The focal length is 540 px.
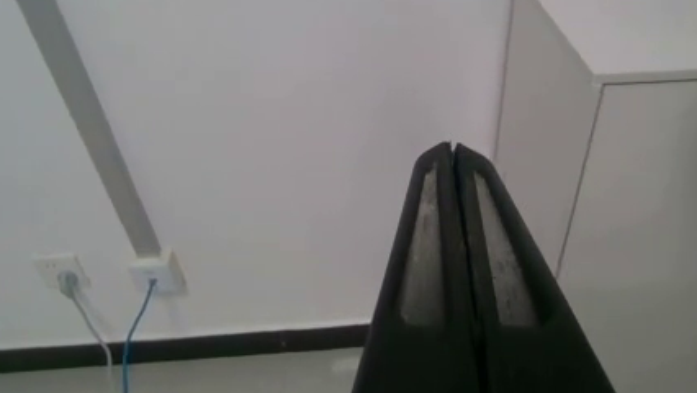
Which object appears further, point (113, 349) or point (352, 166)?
point (113, 349)

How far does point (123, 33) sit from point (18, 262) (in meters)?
0.462

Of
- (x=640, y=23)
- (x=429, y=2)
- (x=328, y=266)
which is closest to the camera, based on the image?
(x=640, y=23)

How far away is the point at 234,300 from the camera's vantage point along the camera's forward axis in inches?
38.63

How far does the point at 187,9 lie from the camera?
64.1 centimetres

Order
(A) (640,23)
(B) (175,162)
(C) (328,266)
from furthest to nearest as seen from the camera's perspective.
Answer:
1. (C) (328,266)
2. (B) (175,162)
3. (A) (640,23)

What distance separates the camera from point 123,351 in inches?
41.46

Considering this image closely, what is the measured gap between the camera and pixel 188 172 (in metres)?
0.794

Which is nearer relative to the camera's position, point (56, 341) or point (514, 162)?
point (514, 162)

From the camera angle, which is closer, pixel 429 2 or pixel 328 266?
pixel 429 2

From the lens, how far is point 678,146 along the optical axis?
0.440 m

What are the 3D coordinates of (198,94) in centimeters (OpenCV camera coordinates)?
(-18.8, -13.1, 71.2)

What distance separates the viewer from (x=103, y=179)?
2.555 feet

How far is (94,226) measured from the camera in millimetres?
861

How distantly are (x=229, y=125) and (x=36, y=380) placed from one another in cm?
70.2

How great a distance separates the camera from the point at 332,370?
1.035m

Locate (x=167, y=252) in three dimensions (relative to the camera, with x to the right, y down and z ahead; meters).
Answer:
(-0.281, 0.089, 0.893)

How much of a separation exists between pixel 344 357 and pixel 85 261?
47.7cm

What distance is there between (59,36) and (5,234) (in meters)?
0.368

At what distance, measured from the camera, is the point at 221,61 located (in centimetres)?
68.3

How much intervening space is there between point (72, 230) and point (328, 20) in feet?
1.689

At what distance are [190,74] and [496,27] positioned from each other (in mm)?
384

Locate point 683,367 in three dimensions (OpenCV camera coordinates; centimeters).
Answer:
(46.7, 24.0, 70.8)
